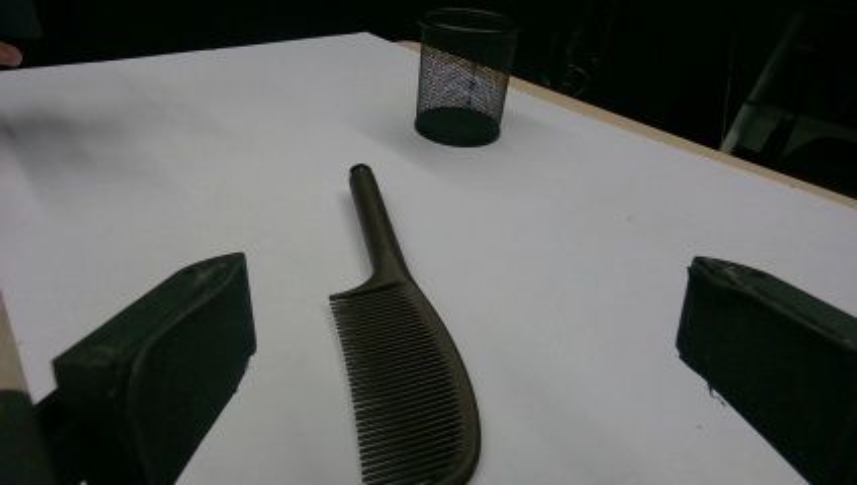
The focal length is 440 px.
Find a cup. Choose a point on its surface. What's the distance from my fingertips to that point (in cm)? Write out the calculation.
Where the fingertips would meet: pixel (462, 267), depth ≈ 11.2 cm
Cup: pixel (465, 77), depth ≈ 36.2 cm
Forward = object depth − fingertip depth = 36.2 − 11.2 = 25.0 cm
Right of the fingertips ≈ 2.3 cm
Down from the fingertips ≈ -14.2 cm
Straight-line distance = √(forward² + right² + down²) = √(25.0² + 2.3² + (-14.2)²) = 28.8 cm
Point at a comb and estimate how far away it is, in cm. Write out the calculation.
Location: (405, 372)
Edge pixels: (340, 337), (439, 319)
Size in pixels = √((439 − 340)² + (337 − 319)²) = 101 px
Real size ≈ 4.7 cm
Depth = focal length × real size / size in pixels = 440 × 4.7 / 101 = 20.5 cm
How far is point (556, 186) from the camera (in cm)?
35.0
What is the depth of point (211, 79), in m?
0.486
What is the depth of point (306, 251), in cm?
26.4
